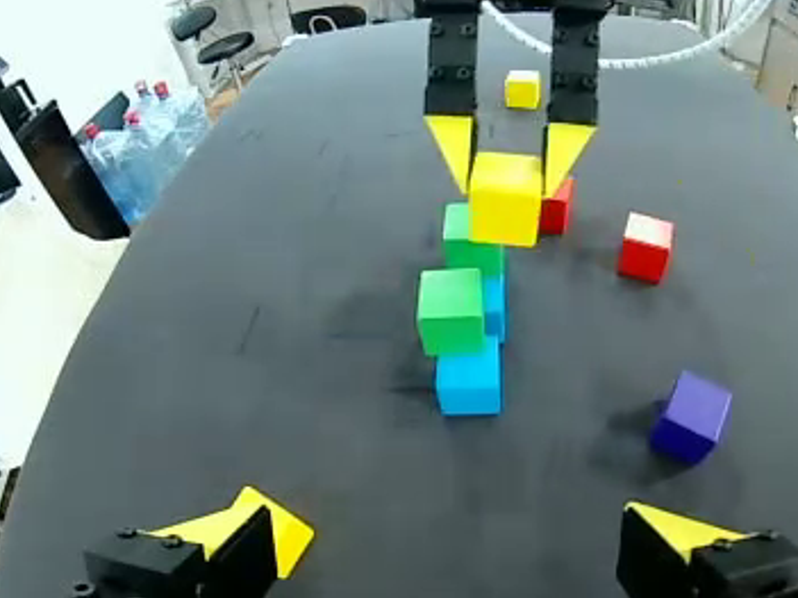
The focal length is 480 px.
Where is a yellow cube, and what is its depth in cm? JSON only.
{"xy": [505, 187], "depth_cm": 19.3}
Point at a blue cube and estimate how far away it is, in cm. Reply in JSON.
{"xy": [464, 380], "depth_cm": 22.8}
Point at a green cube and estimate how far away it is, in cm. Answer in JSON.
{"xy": [451, 292], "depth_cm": 22.3}
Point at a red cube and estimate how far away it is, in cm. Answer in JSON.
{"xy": [646, 235], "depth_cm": 27.3}
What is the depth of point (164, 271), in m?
0.35
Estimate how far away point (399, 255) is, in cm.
32.7
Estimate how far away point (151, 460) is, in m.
0.25
